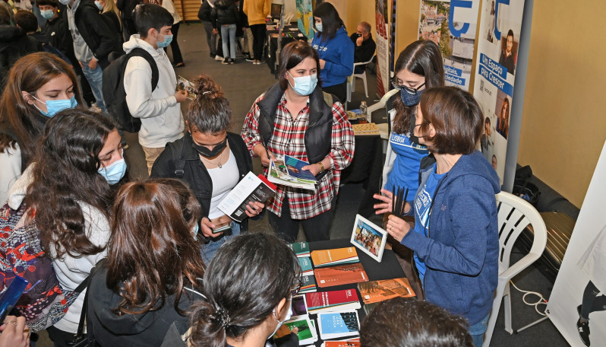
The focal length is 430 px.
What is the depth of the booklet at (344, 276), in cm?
219.9
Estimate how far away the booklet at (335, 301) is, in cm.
204.3
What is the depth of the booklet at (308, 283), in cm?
214.6
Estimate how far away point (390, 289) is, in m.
2.078
